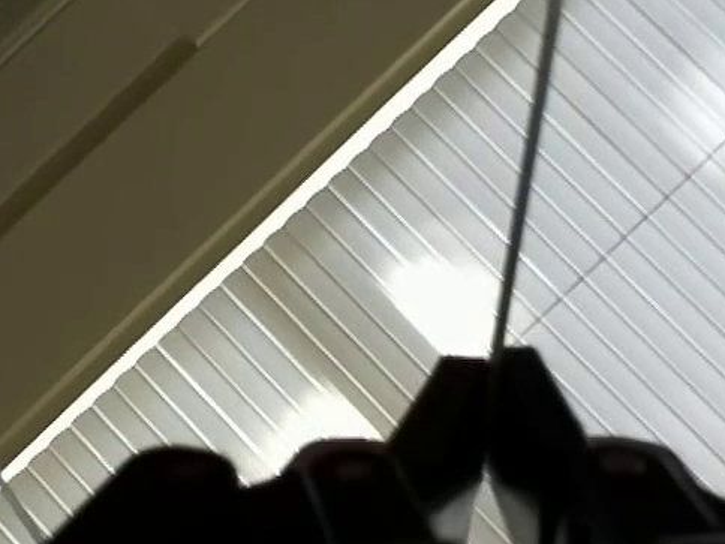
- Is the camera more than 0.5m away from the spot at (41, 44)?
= yes
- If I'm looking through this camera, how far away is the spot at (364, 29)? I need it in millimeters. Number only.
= 816
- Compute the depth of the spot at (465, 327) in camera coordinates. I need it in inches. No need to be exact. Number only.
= 31
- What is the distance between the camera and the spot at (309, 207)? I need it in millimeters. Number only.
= 813
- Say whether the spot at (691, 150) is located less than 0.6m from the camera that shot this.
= no
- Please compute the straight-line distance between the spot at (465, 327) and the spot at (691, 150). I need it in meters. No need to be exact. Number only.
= 0.21
